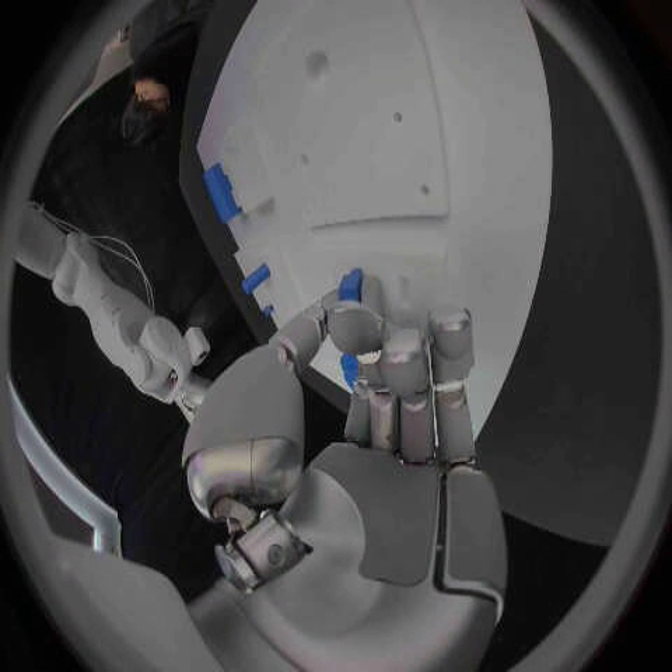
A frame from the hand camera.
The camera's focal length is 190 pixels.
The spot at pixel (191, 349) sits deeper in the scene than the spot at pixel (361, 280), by 17.1 cm.
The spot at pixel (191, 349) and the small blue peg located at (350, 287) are 34.5 cm apart.
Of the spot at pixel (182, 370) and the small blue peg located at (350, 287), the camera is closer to the small blue peg located at (350, 287).
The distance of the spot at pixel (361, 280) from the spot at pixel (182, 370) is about 33.5 cm.
